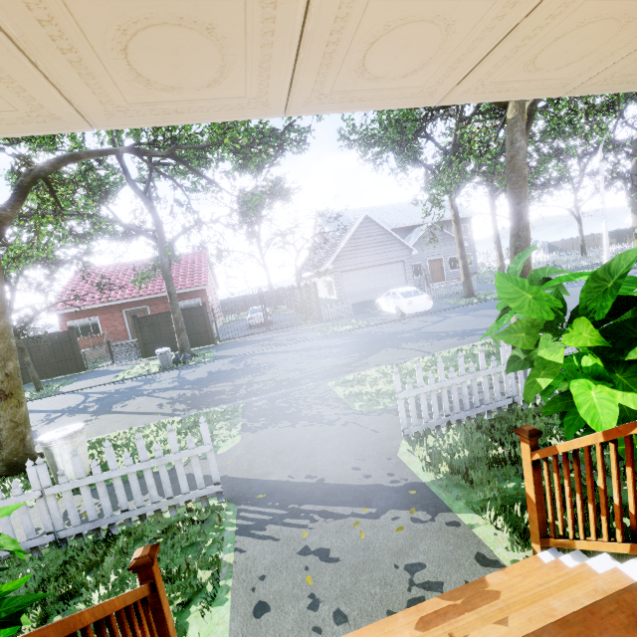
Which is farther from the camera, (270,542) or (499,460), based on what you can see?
(499,460)

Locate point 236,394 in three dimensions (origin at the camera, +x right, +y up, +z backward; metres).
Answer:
(-2.40, -2.23, -9.31)

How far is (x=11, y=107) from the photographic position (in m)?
1.38

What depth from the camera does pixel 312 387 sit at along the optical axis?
28.6 ft

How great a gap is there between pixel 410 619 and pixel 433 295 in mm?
23317

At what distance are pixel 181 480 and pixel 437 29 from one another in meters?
4.98

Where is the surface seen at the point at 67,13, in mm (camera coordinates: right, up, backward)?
(-797, 967, -1010)

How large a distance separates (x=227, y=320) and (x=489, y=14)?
32470 mm

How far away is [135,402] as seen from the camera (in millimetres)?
10344

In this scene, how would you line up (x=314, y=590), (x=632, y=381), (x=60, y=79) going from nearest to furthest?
(x=60, y=79)
(x=632, y=381)
(x=314, y=590)

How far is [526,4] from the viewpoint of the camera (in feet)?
4.35

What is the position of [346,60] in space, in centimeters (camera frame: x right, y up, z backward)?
(13, 119, -147)

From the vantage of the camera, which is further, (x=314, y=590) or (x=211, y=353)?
(x=211, y=353)

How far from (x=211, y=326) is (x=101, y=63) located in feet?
61.3

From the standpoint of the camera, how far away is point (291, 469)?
15.8ft

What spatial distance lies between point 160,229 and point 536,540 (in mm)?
17683

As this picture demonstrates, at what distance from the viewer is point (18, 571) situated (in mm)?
3467

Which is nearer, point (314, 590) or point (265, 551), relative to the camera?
point (314, 590)

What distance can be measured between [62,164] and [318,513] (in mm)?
9080

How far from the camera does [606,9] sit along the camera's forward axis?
1.44 metres

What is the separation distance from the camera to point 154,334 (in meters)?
18.3

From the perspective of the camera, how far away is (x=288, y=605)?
105 inches

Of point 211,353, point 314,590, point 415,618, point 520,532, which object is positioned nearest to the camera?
point 415,618
